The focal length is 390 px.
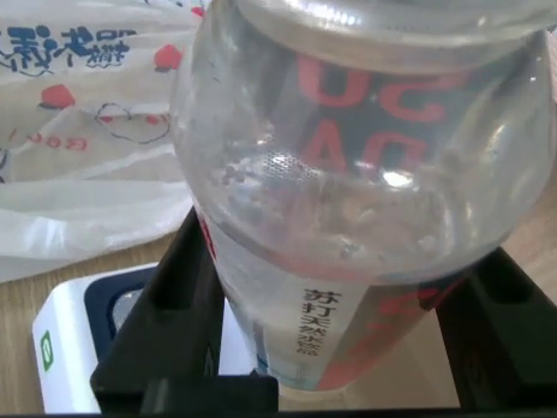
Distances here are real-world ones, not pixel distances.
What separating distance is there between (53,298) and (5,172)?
0.433 ft

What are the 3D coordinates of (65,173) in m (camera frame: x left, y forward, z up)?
(0.165, 0.307, 0.028)

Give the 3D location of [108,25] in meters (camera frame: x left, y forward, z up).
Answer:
(0.135, 0.313, 0.146)

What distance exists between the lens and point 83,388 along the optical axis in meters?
0.18

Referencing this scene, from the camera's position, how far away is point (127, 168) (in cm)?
34.3

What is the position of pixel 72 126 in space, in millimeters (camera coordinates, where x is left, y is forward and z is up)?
(175, 335, 70)

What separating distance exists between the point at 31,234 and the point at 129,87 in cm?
19.1

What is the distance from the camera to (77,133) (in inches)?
13.19

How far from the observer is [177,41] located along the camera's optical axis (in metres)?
0.36

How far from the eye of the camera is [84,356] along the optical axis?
0.19 metres

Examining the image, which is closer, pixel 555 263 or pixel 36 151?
pixel 36 151

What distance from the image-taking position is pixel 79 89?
347 millimetres

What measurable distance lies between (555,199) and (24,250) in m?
0.44

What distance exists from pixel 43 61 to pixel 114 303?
220 millimetres

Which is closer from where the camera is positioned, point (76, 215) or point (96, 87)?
point (76, 215)

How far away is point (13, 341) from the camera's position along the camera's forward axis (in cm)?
22.9

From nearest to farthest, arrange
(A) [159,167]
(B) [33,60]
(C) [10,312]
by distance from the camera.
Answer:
(C) [10,312]
(B) [33,60]
(A) [159,167]

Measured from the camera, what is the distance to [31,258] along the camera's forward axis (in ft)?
0.74

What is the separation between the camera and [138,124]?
0.38 meters

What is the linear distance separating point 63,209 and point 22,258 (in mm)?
51

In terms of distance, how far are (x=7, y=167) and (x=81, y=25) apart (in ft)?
0.39

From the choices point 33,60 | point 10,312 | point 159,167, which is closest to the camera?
point 10,312
